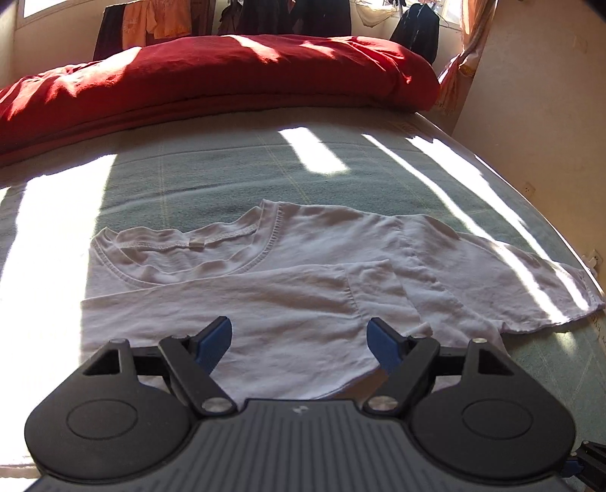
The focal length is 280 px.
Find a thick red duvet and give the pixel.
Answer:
(227, 76)

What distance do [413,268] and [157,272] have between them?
22.9cm

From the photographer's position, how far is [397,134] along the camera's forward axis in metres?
0.567

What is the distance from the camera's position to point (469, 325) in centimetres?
21.2

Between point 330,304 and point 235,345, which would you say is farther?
point 330,304

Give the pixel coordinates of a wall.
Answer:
(548, 113)

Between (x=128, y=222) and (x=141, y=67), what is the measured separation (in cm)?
38.9

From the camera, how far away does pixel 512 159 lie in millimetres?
1227

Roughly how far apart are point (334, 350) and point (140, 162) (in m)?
0.357

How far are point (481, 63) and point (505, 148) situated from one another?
1.914 ft

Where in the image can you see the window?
(452, 10)

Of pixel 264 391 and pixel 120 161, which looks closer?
pixel 264 391

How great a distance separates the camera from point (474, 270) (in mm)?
274

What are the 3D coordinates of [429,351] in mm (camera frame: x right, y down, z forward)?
(43, 32, 84)

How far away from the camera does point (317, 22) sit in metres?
1.458

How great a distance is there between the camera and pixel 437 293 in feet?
0.771

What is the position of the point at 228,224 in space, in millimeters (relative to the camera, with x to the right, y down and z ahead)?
(-71, -30, 274)

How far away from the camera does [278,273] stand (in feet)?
0.746

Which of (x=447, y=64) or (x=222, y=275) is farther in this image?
(x=447, y=64)

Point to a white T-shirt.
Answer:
(287, 287)

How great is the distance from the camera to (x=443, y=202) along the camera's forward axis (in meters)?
0.379
